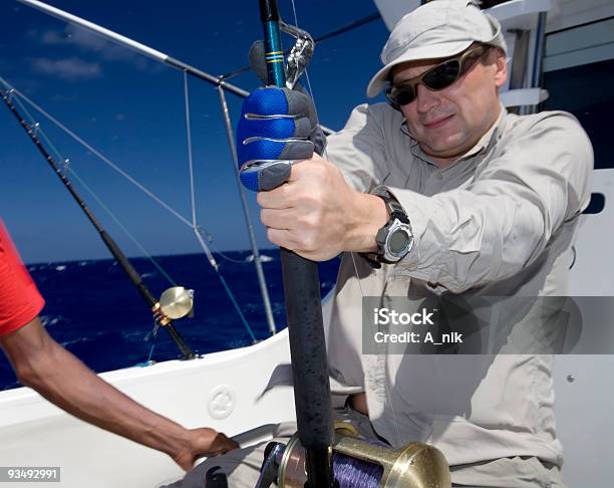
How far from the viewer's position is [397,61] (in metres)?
1.80

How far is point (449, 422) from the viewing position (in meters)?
1.68

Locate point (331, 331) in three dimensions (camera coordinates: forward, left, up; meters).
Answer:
(2.09, -0.10, -0.36)

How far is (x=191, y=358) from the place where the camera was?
9.46 ft

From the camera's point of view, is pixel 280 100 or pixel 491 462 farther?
pixel 491 462

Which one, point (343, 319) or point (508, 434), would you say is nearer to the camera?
point (508, 434)

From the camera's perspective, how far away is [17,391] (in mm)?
2404

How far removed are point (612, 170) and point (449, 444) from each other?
1667mm

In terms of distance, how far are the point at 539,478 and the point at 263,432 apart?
140cm

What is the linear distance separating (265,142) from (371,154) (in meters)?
1.18

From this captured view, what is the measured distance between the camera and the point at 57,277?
32.4 meters

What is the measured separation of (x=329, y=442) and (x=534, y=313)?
917 millimetres

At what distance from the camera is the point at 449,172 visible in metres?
1.86

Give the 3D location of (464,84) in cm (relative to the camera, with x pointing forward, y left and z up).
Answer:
(182, -56, 56)

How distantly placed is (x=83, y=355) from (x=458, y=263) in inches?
416

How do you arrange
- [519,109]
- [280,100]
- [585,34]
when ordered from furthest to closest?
1. [585,34]
2. [519,109]
3. [280,100]

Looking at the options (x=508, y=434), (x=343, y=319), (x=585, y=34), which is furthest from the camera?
(x=585, y=34)

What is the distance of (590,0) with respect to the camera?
108 inches

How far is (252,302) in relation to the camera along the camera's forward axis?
709 inches

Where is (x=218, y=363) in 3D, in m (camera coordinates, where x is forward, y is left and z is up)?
(2.84, 0.49, -0.66)

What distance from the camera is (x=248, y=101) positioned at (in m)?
0.95

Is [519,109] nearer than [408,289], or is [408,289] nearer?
[408,289]

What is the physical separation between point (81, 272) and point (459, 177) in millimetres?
39558
